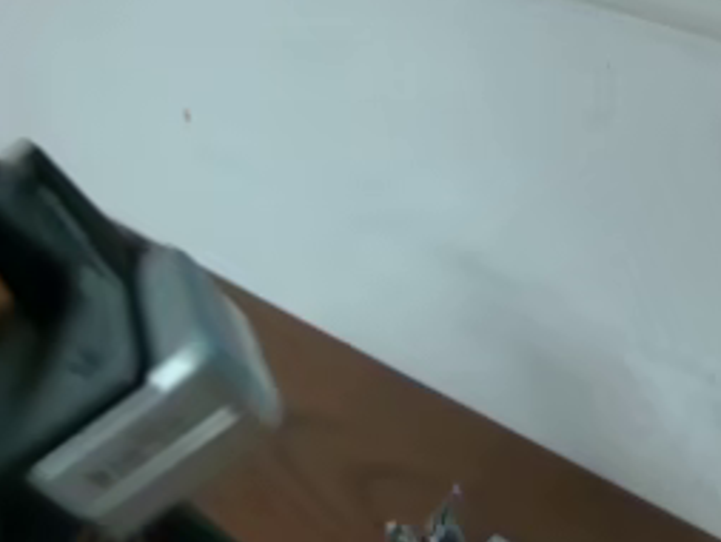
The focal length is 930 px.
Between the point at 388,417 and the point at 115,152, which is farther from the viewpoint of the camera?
the point at 115,152

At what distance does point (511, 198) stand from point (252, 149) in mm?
238

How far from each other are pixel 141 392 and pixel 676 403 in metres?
0.497

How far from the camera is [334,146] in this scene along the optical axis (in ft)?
2.207

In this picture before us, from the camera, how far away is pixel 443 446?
2.314ft

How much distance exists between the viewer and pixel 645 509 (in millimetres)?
651

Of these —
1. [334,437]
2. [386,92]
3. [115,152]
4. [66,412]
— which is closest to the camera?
[66,412]

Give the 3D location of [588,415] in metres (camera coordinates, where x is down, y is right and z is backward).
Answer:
(0.103, 0.164, -0.649)

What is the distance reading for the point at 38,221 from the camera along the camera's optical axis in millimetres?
186

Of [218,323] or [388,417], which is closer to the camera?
[218,323]

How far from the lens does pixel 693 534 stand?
0.634 meters

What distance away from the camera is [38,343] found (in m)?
0.181

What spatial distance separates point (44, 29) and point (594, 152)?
21.16 inches

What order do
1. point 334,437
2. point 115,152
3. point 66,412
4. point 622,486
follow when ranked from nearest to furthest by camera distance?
point 66,412
point 622,486
point 334,437
point 115,152

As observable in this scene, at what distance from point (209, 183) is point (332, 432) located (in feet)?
0.781

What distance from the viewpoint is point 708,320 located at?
1.765 feet

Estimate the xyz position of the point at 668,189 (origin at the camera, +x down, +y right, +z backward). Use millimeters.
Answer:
(-46, 173, -509)

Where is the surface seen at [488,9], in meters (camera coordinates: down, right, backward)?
(-0.148, 0.074, -0.528)

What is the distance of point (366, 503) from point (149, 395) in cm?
53.0

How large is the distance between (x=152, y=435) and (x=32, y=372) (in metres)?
0.029

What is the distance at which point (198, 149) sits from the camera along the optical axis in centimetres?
78.7

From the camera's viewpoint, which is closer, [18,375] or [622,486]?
[18,375]

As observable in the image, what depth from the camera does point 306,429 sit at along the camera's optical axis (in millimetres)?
728
